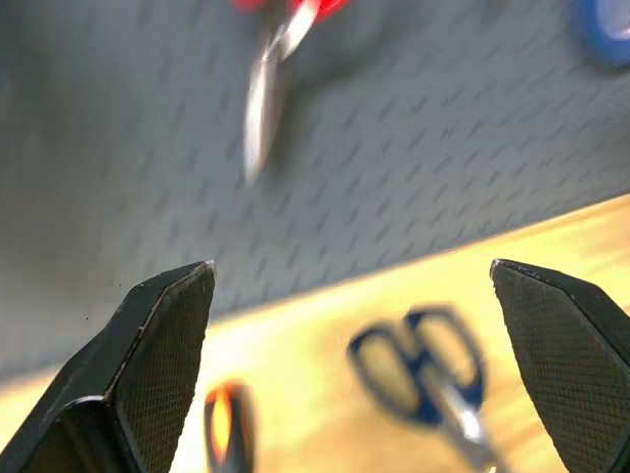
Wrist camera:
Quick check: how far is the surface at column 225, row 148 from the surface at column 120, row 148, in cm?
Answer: 5.8 centimetres
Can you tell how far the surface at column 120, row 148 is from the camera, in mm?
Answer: 225 millimetres
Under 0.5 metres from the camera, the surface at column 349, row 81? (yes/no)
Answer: yes
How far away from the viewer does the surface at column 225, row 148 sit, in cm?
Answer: 24.2 centimetres
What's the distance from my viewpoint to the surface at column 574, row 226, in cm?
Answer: 36.1 centimetres
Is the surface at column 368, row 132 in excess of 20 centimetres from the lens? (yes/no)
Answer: yes
